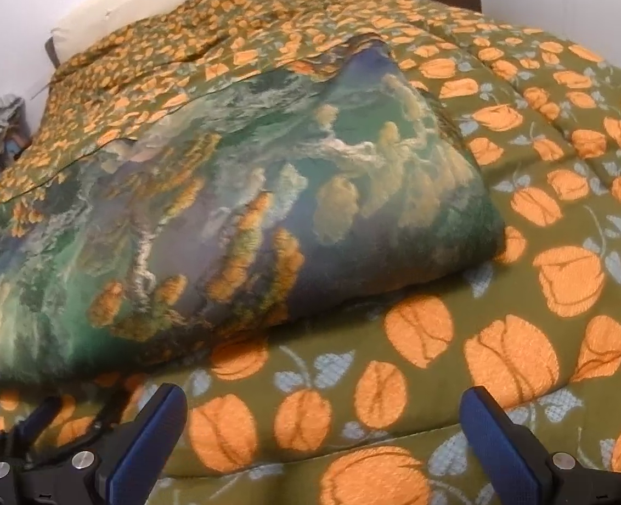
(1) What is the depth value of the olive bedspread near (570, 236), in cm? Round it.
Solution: 17
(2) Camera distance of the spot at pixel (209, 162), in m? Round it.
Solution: 0.20
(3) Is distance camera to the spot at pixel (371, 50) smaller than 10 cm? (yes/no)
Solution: no
